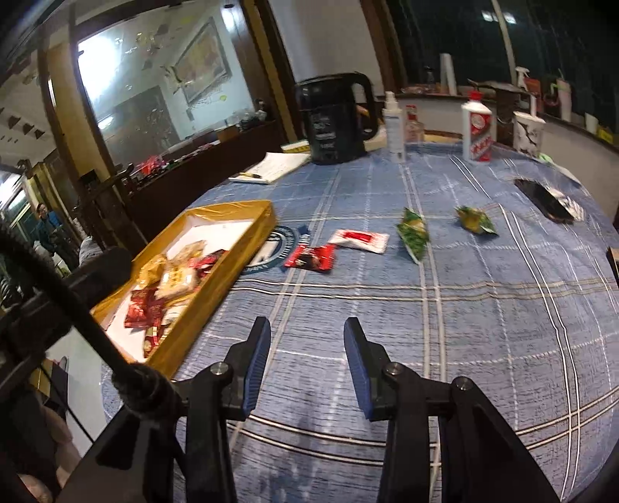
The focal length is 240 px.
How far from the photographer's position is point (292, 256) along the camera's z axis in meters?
0.308

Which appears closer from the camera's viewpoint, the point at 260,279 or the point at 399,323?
the point at 399,323

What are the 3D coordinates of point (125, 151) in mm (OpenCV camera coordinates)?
(-1080, -654, 1003)

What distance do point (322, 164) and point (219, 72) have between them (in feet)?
4.854

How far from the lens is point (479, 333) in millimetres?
164

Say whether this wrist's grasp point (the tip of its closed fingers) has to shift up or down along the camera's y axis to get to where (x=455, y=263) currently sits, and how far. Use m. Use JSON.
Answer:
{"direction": "up", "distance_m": 0.034}

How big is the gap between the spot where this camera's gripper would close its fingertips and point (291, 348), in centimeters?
9.1

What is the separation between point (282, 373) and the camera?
19.0cm

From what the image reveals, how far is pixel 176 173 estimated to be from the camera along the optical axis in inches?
47.29

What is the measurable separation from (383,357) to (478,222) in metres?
0.263

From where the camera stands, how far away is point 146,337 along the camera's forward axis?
0.236 meters

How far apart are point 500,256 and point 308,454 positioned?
288 mm

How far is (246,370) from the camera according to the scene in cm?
7.6

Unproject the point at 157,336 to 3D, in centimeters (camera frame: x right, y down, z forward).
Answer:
(-17.8, 8.9, 23.4)

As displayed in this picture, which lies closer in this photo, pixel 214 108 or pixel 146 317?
pixel 146 317

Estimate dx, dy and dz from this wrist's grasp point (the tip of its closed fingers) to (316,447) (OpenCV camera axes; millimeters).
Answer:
(6, 98, 5)

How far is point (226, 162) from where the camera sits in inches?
55.46

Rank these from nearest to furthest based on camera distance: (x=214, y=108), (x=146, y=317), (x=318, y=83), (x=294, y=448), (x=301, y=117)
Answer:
(x=294, y=448), (x=146, y=317), (x=318, y=83), (x=301, y=117), (x=214, y=108)

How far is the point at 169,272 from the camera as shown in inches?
12.63

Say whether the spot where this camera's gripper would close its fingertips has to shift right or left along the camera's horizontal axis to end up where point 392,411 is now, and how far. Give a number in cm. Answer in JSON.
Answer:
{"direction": "right", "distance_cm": 2.5}

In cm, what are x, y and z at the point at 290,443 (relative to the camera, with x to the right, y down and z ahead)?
(-1.2, 13.5, 14.0)

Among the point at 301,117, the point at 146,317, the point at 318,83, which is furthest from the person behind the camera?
the point at 301,117

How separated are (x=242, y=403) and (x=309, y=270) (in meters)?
0.226

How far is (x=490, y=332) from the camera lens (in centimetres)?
16.0

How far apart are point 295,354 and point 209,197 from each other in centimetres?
55.0

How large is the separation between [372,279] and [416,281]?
0.048 meters

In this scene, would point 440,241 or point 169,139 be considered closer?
point 440,241
